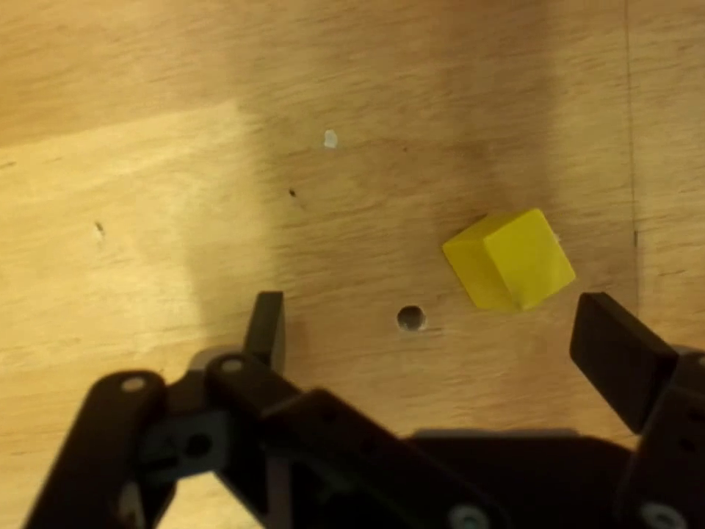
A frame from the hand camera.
The range from the camera to the yellow block at pixel column 519, row 260 is 6.6 inches.
The estimated depth of the surface at column 357, row 258 from the camera is 7.3 inches.
Taking depth into account, the surface at column 468, row 245 and the yellow block at pixel column 519, row 260 are 0.6 inches apart.
Of the surface at column 346, row 119 and the surface at column 497, row 402, the shallower in depth is the surface at column 346, row 119.
The distance separating the surface at column 334, row 424 and the surface at column 346, row 119 is roughly 4.4 inches.
The distance between the camera and the surface at column 334, row 424 comes out to 3.5 inches.
The segment joining the surface at column 357, row 258 and the surface at column 55, row 242 has a length of 4.0 inches.
The Euclidean distance from the surface at column 497, row 402 to the surface at column 485, row 450 measures 4.6 inches.
